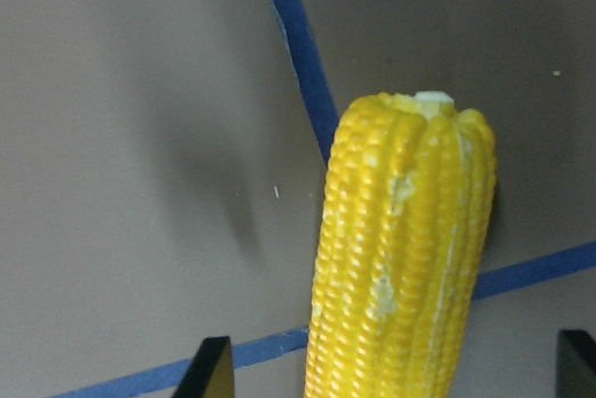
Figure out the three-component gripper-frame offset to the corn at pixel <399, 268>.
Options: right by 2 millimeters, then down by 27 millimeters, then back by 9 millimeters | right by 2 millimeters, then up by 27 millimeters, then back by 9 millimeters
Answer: right by 2 millimeters, then up by 27 millimeters, then back by 9 millimeters
